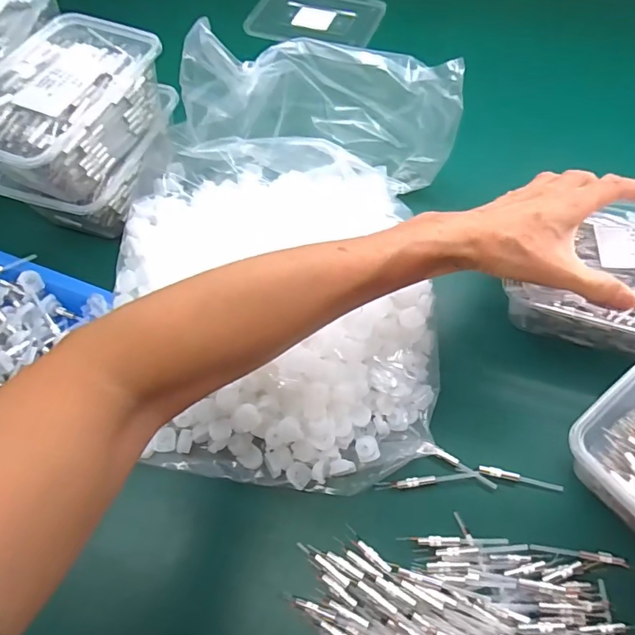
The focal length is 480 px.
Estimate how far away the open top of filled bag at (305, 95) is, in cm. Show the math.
Edge pixels: (179, 84), (459, 128)
True size ≈ 25.8 cm
Size in the image = √((459 - 179)² + (128 - 84)²) = 283 px
Distance from the camera = focal length × true size / size in the image = 480 × 25.8 / 283 = 43.8 cm
